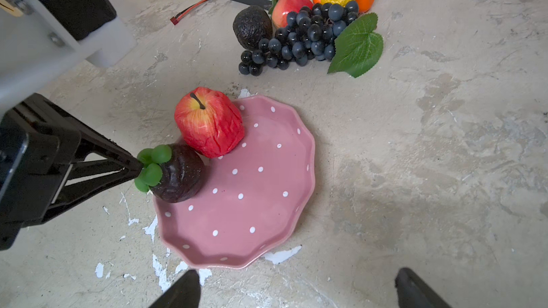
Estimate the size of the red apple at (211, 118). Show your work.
True size ≈ 6.4 cm
Edges: (186, 142), (231, 102)
Apparent size = √((231 - 186)² + (142 - 102)²) = 60 px
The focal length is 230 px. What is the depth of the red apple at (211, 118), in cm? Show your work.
Distance from the camera = focal length · true size / apparent size = 230 · 6.4 / 60 = 24.5 cm
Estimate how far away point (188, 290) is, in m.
0.087
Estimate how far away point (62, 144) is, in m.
0.131
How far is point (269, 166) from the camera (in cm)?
26.4
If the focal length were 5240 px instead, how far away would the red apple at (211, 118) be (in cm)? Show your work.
Distance from the camera = focal length · true size / apparent size = 5240 · 6.4 / 60 = 558.9 cm
